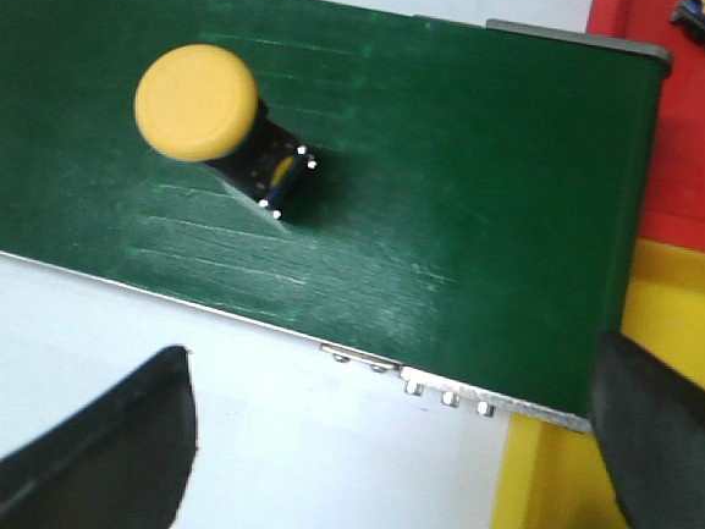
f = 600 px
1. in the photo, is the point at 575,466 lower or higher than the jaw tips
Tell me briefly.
The point at 575,466 is lower in the photo.
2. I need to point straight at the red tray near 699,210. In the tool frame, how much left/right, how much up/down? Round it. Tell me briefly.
Shift 15cm right and 3cm down.
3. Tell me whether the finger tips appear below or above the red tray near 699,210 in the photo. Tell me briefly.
The finger tips appear below the red tray near 699,210 in the photo.
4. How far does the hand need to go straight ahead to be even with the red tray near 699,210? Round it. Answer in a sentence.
The approach depth from the fingertips to the red tray near 699,210 is about 19cm.
